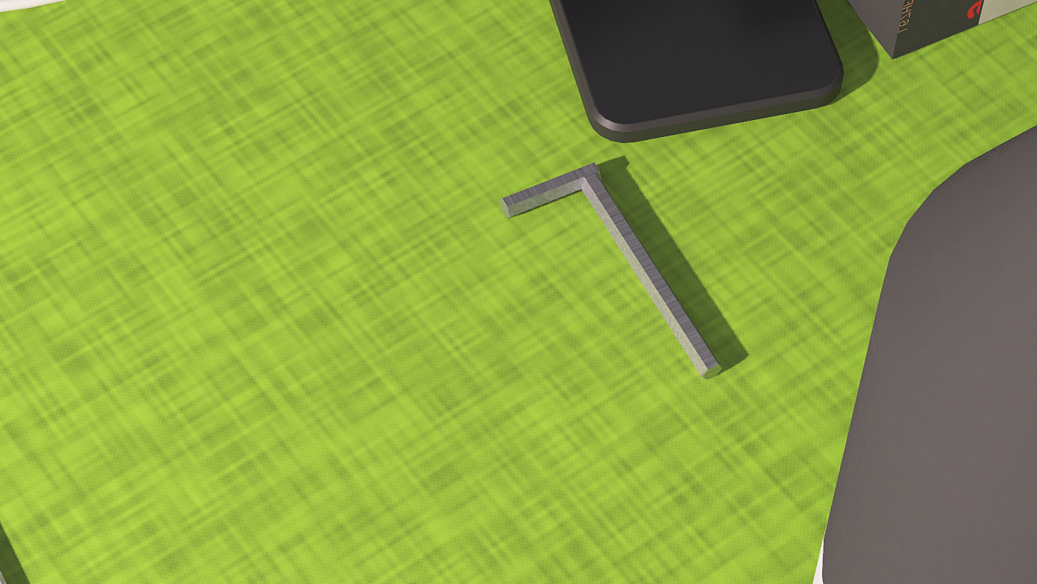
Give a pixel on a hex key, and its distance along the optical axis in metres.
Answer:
[629, 249], 0.653 metres

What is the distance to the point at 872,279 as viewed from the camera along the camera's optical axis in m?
0.654

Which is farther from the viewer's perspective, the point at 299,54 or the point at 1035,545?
the point at 299,54

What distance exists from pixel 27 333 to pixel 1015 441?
1.199ft

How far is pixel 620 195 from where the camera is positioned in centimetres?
67.0

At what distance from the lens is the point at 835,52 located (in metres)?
0.691

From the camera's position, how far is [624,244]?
2.147 feet

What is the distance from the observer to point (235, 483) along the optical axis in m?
0.616

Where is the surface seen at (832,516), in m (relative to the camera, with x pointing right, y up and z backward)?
(0.055, -0.039, -0.416)

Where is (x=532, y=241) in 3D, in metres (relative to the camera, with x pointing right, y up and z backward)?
(0.004, 0.014, -0.660)

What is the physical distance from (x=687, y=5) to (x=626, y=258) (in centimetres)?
9.0

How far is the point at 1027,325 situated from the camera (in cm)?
33.5

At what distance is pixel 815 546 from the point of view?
606 millimetres

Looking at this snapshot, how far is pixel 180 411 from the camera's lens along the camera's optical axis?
628mm

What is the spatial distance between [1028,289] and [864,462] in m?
0.056

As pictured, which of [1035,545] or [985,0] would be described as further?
[985,0]

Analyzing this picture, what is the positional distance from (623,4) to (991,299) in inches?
14.62

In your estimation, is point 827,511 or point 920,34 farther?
point 920,34
